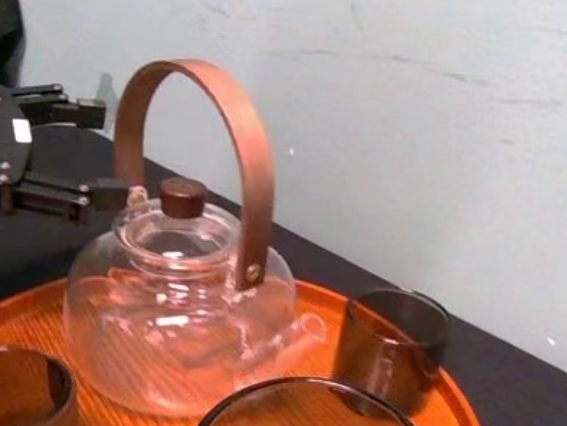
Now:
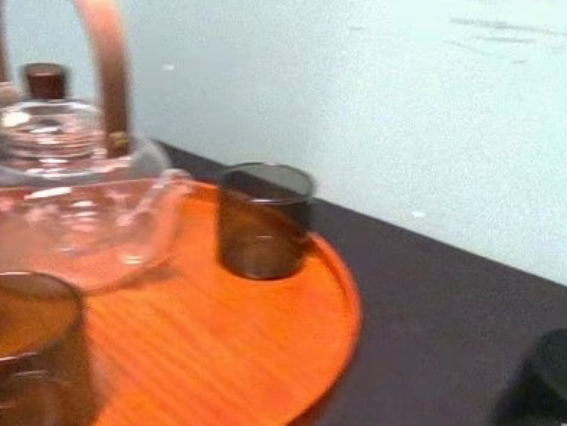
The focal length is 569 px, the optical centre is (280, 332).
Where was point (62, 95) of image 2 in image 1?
[195, 215]
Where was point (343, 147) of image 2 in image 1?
[474, 259]
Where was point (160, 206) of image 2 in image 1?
[289, 345]
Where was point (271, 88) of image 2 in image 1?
[400, 187]
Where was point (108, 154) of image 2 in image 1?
[240, 286]
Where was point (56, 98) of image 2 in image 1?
[189, 217]
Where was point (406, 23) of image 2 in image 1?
[566, 143]
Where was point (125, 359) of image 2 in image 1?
out of view
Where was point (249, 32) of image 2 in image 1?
[384, 129]
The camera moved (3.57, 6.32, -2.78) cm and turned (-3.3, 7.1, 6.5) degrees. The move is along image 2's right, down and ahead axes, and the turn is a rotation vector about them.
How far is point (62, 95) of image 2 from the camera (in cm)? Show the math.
Same point in image 1: (195, 215)
Lens distortion: small
Corrected for the turn = (195, 215) rotated by (3.3, -7.1, -6.5) degrees = (104, 192)
Parallax in y = 192 - 95 = 97 px
Pixels from centre = 192 - 332 = -140 px
Depth = (focal length * move down - pixels from centre * move ahead) / parallax = (569 * 6.32 - (-140) * (-2.78)) / 97 = (3596.08 - 389.2) / 97 = 3206.88 / 97 = 33.1 cm
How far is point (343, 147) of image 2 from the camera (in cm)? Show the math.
Same point in image 1: (474, 259)
Lens distortion: small
Corrected for the turn = (474, 259) rotated by (3.3, -7.1, -6.5) degrees = (389, 211)
Parallax in y = 211 - 147 = 64 px
Pixels from centre = 211 - 332 = -121 px
Depth = (focal length * move down - pixels from centre * move ahead) / parallax = (569 * 6.32 - (-121) * (-2.78)) / 64 = (3596.08 - 336.38) / 64 = 3259.7 / 64 = 50.9 cm
